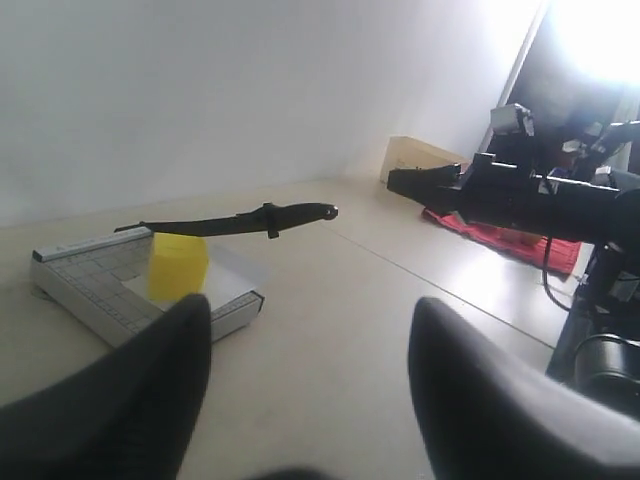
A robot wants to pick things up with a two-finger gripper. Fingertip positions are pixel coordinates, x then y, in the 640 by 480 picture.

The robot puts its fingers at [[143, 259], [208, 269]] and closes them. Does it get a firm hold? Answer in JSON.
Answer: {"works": true}

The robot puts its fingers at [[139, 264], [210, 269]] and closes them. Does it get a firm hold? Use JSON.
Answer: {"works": true}

